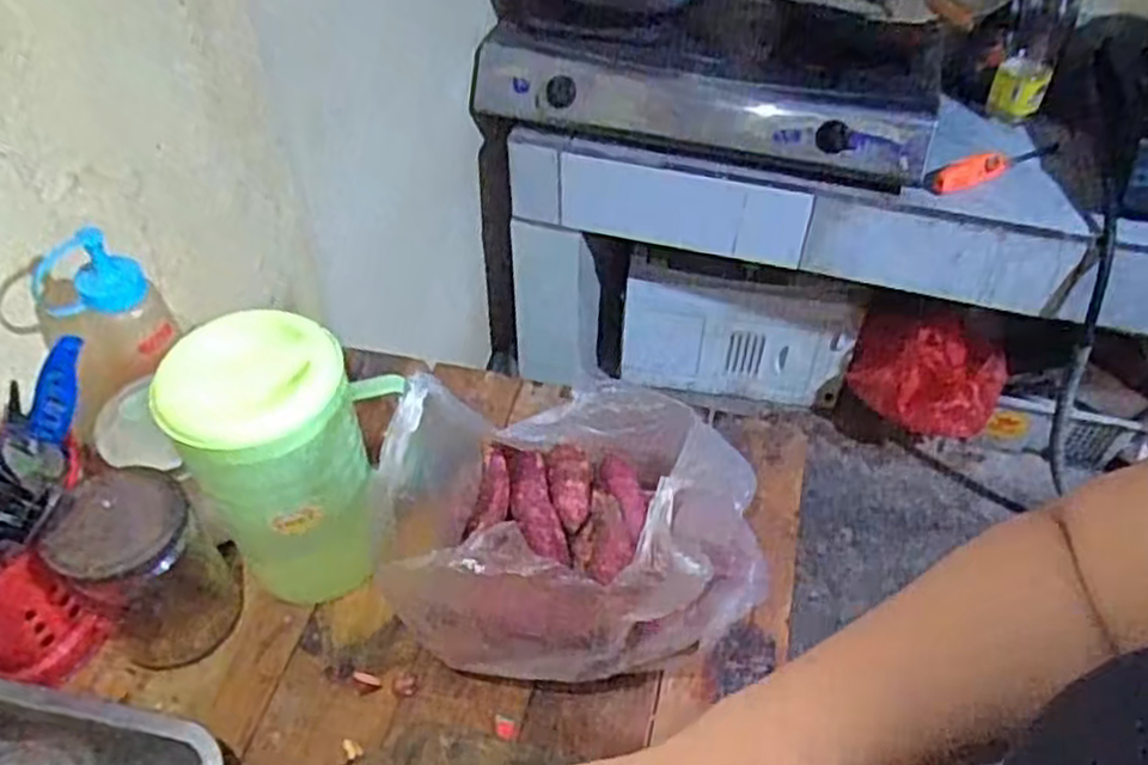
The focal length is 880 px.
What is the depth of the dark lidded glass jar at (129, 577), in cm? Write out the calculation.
Edges: (77, 485), (222, 643)
Actual span ≈ 14.2 cm
Apparent span = √((222 − 77)² + (643 − 485)²) = 214 px
Distance from the camera = focal length × actual span / apparent span = 880 × 14.2 / 214 = 58.4 cm
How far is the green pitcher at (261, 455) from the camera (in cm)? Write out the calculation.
Edges: (276, 308), (276, 597)
Actual span ≈ 19.2 cm
Apparent span = 597 − 308 = 289 px
Distance from the camera = focal length × actual span / apparent span = 880 × 19.2 / 289 = 58.5 cm
